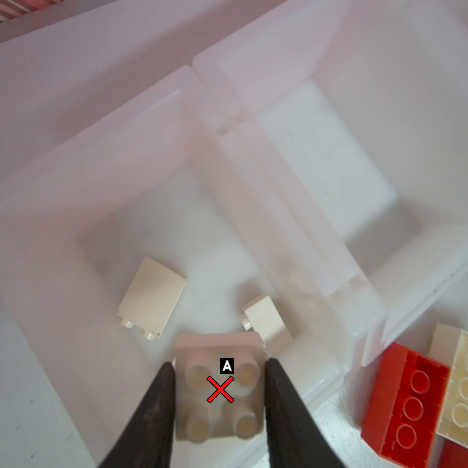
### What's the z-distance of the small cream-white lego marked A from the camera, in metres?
0.083 m.

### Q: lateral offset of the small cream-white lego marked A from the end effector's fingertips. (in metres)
Right 0.002 m.

